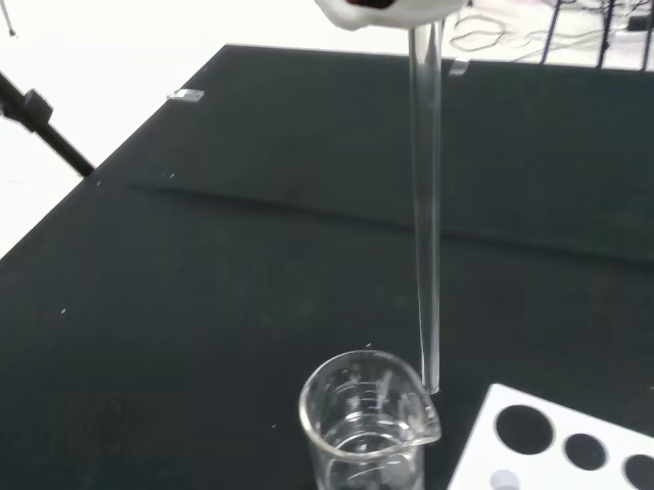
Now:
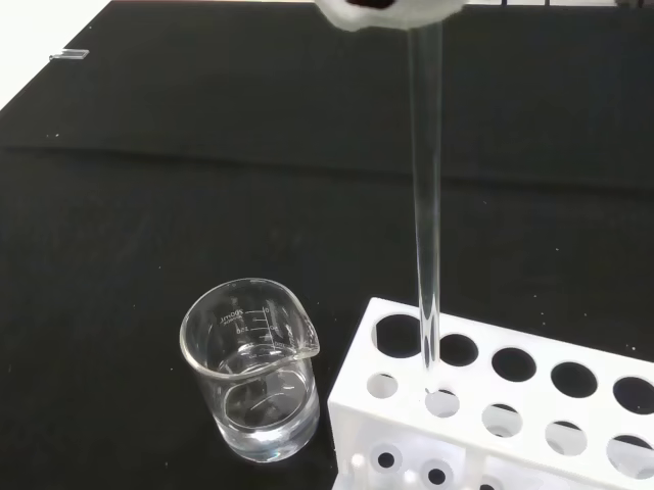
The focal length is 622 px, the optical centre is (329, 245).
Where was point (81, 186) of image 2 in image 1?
[193, 227]
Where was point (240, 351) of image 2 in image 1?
[348, 419]
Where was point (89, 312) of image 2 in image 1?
[197, 357]
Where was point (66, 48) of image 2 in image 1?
[184, 88]
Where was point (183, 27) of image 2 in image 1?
[293, 74]
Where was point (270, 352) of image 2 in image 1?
[376, 422]
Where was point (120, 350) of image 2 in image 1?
[225, 399]
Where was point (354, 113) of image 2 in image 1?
[461, 173]
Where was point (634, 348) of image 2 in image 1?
out of view
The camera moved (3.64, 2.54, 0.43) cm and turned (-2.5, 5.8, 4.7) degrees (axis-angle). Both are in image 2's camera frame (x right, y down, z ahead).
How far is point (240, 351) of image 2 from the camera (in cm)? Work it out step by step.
In image 1: (348, 419)
Lens distortion: small
With the camera's turn undone = (348, 419) rotated by (2.5, -5.8, -4.7) degrees = (298, 391)
Disparity in x = 298 - 240 = 58 px
Pixels from centre = 298 - 329 = -31 px
Depth = (focal length * move right - pixels from centre * move ahead) / disparity = (622 * 3.64 - (-31) * 0.43) / 58 = (2264.08 - (-13.33)) / 58 = 2277.41 / 58 = 39.3 cm
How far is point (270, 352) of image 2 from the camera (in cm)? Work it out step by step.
In image 1: (376, 422)
Lens distortion: small
With the camera's turn undone = (376, 422) rotated by (2.5, -5.8, -4.7) degrees = (326, 391)
Disparity in x = 326 - 270 = 56 px
Pixels from centre = 326 - 329 = -3 px
Depth = (focal length * move right - pixels from centre * move ahead) / disparity = (622 * 3.64 - (-3) * 0.43) / 56 = (2264.08 - (-1.29)) / 56 = 2265.37 / 56 = 40.5 cm
